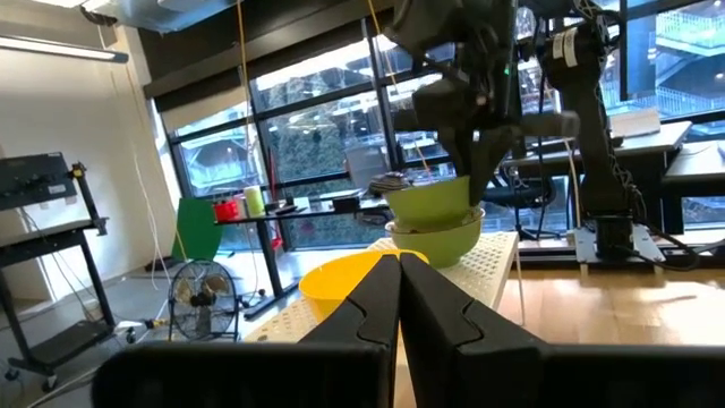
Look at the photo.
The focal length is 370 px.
Give me the range from the camera to the surface at [9, 186]. Measure in metres. A rough figure will do.
2.4
distance camera the surface at [237, 332]
Measure in metres. A rough figure will do.
2.4
Find the depth of the surface at [205, 239]. Measure in metres. A rough figure will do.
3.5
Please determine whether the surface at [356, 168] is closer to the camera than the surface at [252, 152]. True or false?
true
Find the depth of the surface at [249, 104]. Measure in metres. A rough figure will do.
3.9
Distance from the surface at [356, 168] to the surface at [9, 186], in metres? A rough figure will do.
2.5
If I'm looking through this camera, how far away is the surface at [395, 90], in metres? A rough figure will do.
3.3
